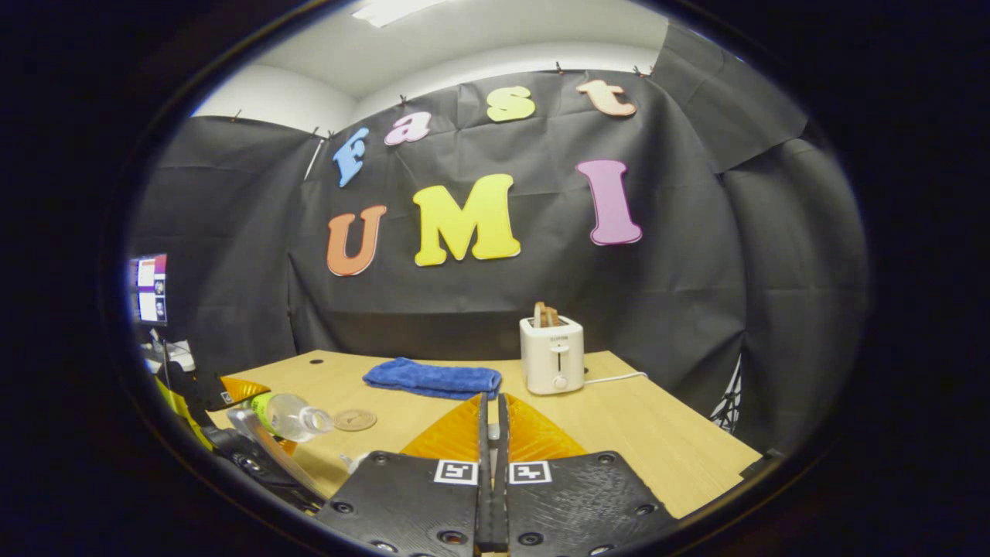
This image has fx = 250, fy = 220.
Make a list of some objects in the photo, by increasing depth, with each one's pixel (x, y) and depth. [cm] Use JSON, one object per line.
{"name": "round wooden coaster", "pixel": [351, 420], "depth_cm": 34.6}
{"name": "white toaster", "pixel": [552, 358], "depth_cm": 47.6}
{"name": "blue towel", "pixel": [459, 383], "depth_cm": 51.7}
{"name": "yellow letter M", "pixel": [486, 209], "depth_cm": 77.6}
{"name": "orange letter U", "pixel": [339, 264], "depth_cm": 88.3}

